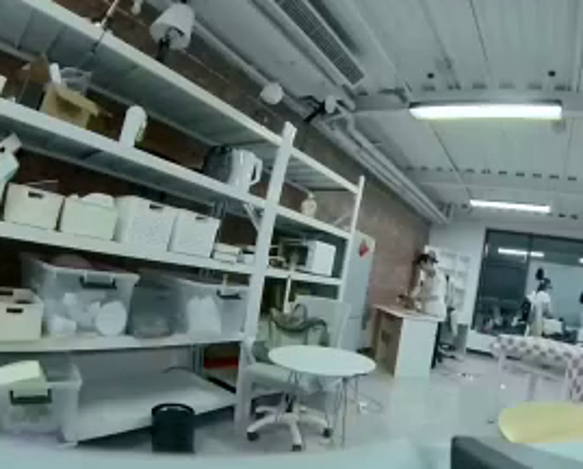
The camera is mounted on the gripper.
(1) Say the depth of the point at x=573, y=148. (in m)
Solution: 2.56 metres
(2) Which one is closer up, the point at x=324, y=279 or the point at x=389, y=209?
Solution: the point at x=324, y=279
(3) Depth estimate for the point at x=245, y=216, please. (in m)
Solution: 2.83 metres
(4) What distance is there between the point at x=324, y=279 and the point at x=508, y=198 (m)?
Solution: 3.44 metres
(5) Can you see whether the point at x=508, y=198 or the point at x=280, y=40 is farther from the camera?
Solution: the point at x=508, y=198
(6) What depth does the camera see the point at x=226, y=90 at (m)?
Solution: 2.64 metres
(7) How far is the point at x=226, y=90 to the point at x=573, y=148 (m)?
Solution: 3.40 metres
